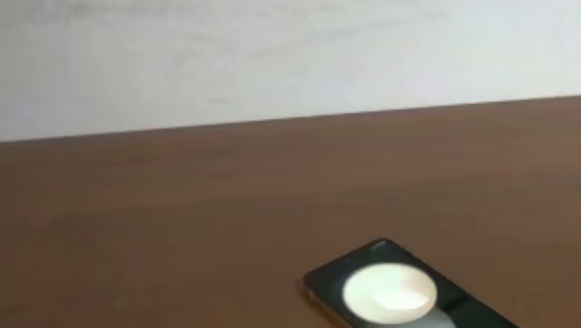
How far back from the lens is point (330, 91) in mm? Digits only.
618

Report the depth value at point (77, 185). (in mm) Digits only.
536

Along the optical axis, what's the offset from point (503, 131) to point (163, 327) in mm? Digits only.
-191

